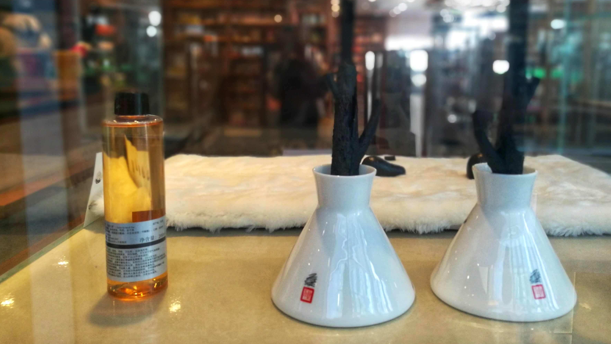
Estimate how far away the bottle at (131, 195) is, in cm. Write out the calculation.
Opposite edges: (130, 92), (138, 297)
True size: about 17.8 cm
Size in the image = sqrt((138 - 130)^2 + (297 - 92)^2) = 205 px
Focal length: about 540 px
Depth = focal length * true size / size in the image = 540 * 17.8 / 205 = 46.9 cm
